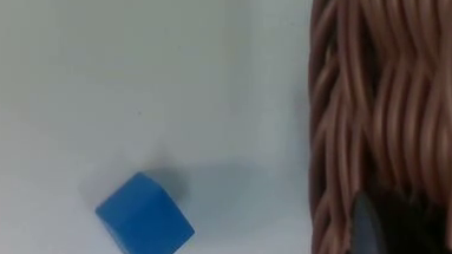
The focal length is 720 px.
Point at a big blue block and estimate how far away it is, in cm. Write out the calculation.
Position in the image: (144, 221)
Edge pixels: (118, 190), (171, 253)
Size in pixels = sqrt((171 - 118)^2 + (253 - 190)^2) = 82 px
Actual size: about 3.8 cm
Depth = focal length * actual size / size in pixels = 720 * 3.8 / 82 = 33.4 cm
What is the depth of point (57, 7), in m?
0.33
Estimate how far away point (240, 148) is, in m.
0.37
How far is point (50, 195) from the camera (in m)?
0.34
